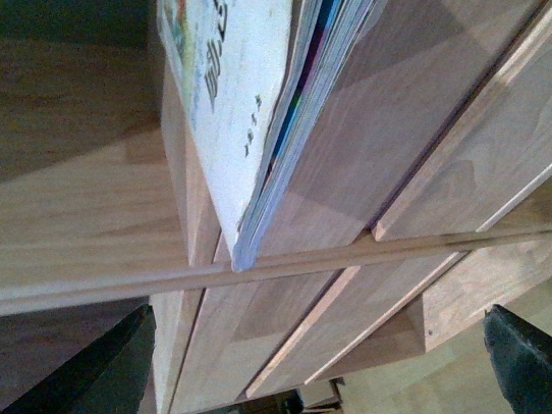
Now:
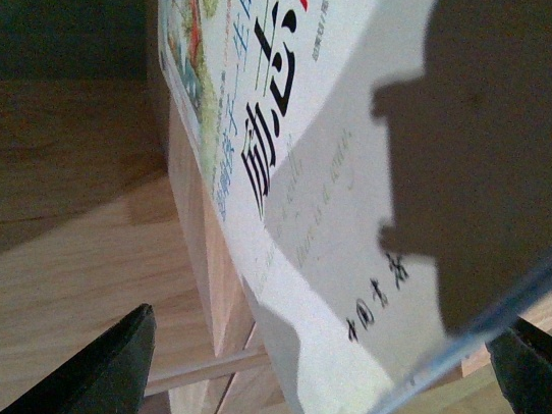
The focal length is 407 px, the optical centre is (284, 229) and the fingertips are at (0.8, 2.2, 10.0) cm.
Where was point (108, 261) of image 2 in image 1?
[107, 189]
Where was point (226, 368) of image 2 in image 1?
[198, 280]
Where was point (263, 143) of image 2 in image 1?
[214, 63]
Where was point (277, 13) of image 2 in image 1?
out of view
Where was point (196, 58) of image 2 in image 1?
[181, 17]
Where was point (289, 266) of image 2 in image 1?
[224, 132]
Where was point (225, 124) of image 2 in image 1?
[197, 59]
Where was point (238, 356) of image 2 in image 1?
[208, 270]
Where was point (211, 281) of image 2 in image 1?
[188, 203]
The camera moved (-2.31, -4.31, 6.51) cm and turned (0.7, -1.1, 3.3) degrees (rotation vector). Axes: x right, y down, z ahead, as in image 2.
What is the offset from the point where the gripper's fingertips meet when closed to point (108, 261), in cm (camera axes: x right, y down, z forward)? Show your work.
Match in image 1: (107, 189)
Lens distortion: small
Corrected for the turn = (107, 189) rotated by (-0.7, 1.1, -3.3) degrees = (115, 204)
Disparity in y = 204 - 261 = -57 px
Pixels from centre = 204 - 229 = -25 px
Depth = (focal length × move down - pixels from centre × move ahead) / disparity = (407 × (-4.31) - (-25) × 6.51) / (-57) = (-1754.17 - (-162.75)) / (-57) = -1591.42 / (-57) = 27.9 cm
Right of the camera = (x - centre x) × depth / focal length = (108 - 284) × 27.9 / 407 = -12.1 cm
Down from the camera = (y - centre y) × depth / focal length = (261 - 229) × 27.9 / 407 = 2.2 cm
Offset = (right, down, depth) - fingertips = (-12.1, 2.2, 27.9) - (0.8, 2.2, 10.0) = (-12.9, 0.0, 17.9) cm
Between the fingers? no
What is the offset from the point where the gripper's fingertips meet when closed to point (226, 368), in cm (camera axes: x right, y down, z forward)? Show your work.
Match in image 1: (198, 280)
Lens distortion: small
Corrected for the turn = (198, 280) rotated by (-0.7, 1.1, -3.3) degrees = (209, 289)
Disparity in y = 289 - 368 = -79 px
Pixels from centre = 289 - 229 = 60 px
Depth = (focal length × move down - pixels from centre × move ahead) / disparity = (407 × (-4.31) - 60 × 6.51) / (-79) = (-1754.17 - 390.6) / (-79) = -2144.77 / (-79) = 27.1 cm
Right of the camera = (x - centre x) × depth / focal length = (226 - 284) × 27.1 / 407 = -3.9 cm
Down from the camera = (y - centre y) × depth / focal length = (368 - 229) × 27.1 / 407 = 9.3 cm
Offset = (right, down, depth) - fingertips = (-3.9, 9.3, 27.1) - (0.8, 2.2, 10.0) = (-4.7, 7.1, 17.1) cm
Between the fingers? no
